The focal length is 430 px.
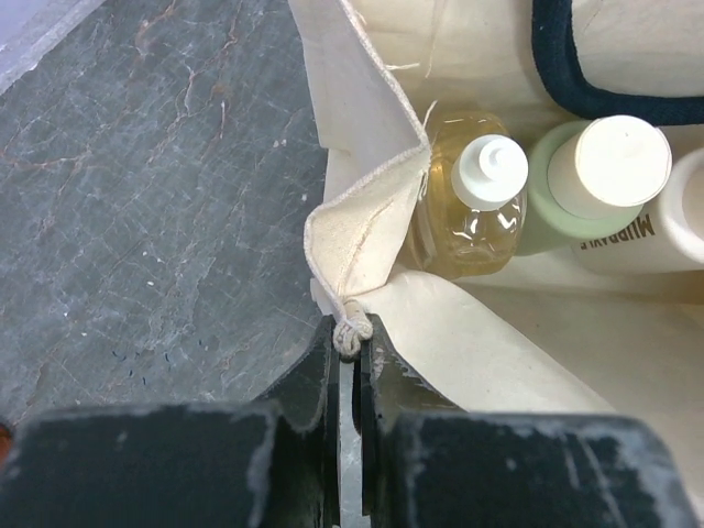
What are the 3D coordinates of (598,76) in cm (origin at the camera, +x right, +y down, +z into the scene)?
(12.4, -9.6, 21.9)

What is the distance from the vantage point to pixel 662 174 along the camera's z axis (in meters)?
0.206

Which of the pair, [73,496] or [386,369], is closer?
[73,496]

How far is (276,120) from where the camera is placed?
37.3 cm

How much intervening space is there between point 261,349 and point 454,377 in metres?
0.231

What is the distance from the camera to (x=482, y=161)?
17.8 centimetres

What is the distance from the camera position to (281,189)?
370mm

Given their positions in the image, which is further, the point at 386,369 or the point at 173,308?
the point at 173,308

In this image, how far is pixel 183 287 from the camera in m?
0.367

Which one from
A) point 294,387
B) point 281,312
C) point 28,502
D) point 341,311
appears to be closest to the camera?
point 28,502

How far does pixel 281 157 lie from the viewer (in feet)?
1.218

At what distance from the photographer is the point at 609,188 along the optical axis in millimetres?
205

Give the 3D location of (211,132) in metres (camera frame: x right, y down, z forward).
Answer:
(-0.129, -0.115, 0.375)

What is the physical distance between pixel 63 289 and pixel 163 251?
95 mm

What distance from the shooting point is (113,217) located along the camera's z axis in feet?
1.224

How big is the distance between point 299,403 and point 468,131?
180 mm

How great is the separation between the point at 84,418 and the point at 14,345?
440 mm
